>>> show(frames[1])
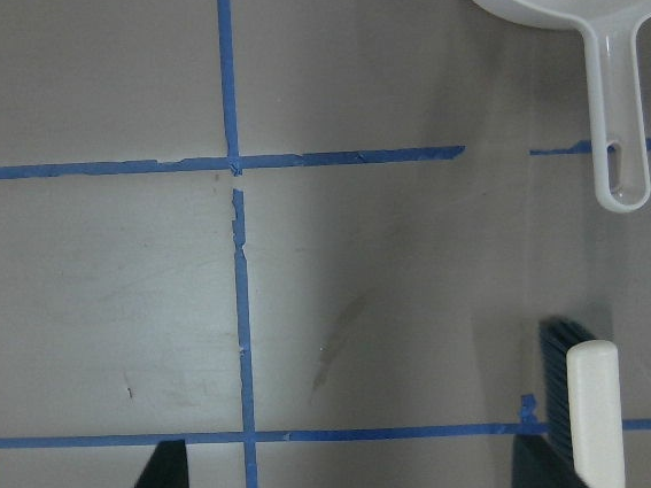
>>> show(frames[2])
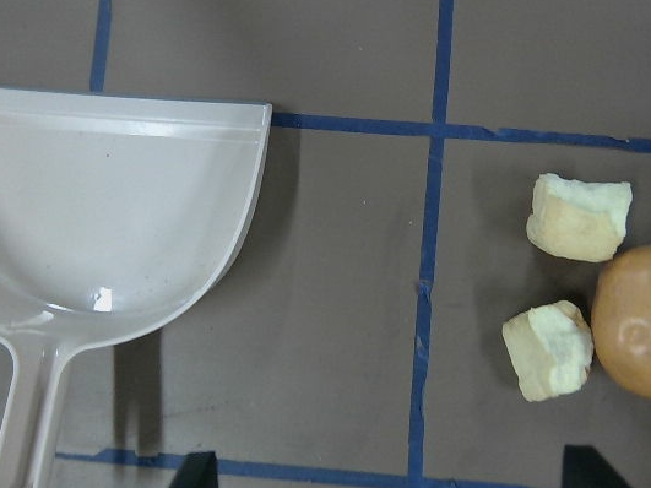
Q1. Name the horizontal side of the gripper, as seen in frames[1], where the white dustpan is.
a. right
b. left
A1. a

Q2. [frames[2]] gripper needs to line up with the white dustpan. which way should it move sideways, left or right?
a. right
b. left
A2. b

